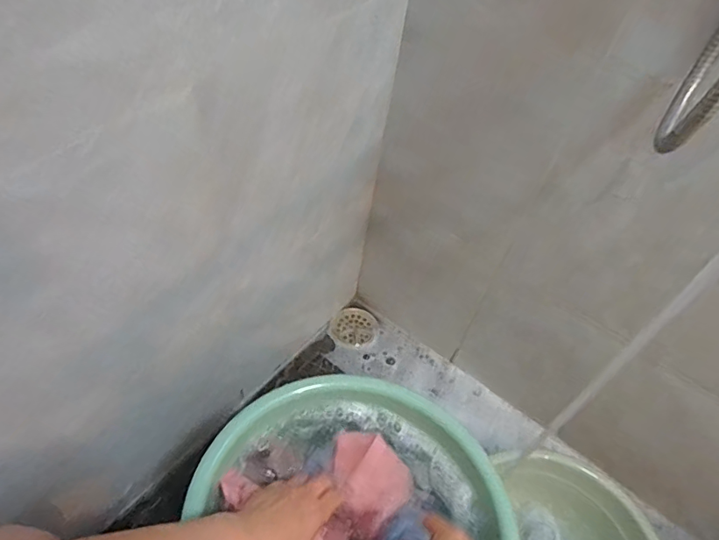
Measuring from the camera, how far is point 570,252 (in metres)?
0.661

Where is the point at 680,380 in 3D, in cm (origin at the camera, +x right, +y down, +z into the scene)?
(40.5, 14.3, 66.3)

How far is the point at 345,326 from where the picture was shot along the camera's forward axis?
981 mm

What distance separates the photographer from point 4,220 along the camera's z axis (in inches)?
14.21

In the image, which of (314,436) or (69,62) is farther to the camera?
(314,436)

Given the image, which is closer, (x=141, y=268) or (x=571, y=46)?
(x=141, y=268)

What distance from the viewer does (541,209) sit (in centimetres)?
66.3

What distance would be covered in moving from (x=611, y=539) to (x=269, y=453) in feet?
1.783

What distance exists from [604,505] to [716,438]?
19.6 centimetres

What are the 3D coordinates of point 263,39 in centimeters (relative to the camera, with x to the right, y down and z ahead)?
(-8.8, -20.2, 48.1)

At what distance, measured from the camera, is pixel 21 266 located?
388mm

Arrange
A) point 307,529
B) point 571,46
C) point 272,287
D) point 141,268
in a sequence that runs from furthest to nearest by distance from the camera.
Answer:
point 272,287 > point 571,46 > point 141,268 > point 307,529

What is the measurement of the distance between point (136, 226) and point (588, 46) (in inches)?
18.43

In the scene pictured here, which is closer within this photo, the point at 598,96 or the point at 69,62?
the point at 69,62

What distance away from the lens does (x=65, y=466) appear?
0.552 m

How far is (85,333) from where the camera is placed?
471 millimetres

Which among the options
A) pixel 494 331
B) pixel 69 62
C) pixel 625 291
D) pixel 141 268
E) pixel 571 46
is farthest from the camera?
pixel 494 331

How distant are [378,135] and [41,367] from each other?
0.517 m

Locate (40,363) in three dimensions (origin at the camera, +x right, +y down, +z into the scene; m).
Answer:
(-0.291, 0.086, 0.444)

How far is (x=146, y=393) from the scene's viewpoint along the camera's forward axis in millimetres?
607

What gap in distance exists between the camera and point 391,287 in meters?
0.949

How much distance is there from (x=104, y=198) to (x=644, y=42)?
502mm

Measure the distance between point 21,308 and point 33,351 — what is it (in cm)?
5.0
